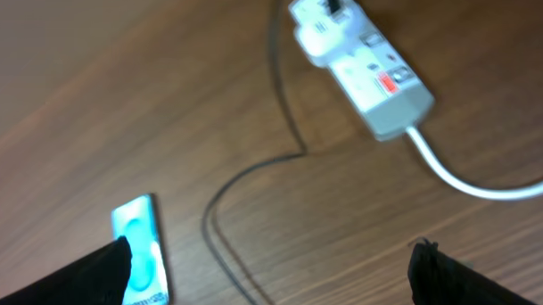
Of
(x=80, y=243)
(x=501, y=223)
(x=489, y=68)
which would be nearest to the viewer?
(x=501, y=223)

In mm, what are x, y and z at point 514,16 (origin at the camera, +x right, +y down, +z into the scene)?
(248, -139, 292)

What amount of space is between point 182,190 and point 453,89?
339mm

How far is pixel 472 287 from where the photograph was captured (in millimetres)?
67

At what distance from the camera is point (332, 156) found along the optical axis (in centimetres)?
32.3

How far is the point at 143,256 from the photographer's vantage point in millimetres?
371

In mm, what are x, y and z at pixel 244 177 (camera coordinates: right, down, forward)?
(-33, 31, 356)

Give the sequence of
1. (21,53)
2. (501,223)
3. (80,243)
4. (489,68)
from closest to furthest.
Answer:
(501,223) → (489,68) → (80,243) → (21,53)

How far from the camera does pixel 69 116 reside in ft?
1.71

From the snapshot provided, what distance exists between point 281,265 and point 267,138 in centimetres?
14.7

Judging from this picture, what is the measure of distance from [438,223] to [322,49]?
0.20 metres

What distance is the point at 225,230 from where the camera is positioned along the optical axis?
13.64 inches

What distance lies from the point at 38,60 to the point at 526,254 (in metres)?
0.72

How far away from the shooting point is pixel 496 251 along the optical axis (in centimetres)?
24.9

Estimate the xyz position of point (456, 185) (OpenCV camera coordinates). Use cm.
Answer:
(17.2, 3.1, 26.8)

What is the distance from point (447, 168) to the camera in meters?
0.28

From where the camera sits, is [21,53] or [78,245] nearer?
[78,245]

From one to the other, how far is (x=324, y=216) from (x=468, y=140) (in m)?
0.16

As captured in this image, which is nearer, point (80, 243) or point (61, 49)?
point (80, 243)

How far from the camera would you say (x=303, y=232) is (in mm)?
312

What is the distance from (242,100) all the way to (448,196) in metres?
0.26

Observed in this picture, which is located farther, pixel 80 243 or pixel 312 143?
pixel 80 243

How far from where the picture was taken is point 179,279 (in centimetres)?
35.1
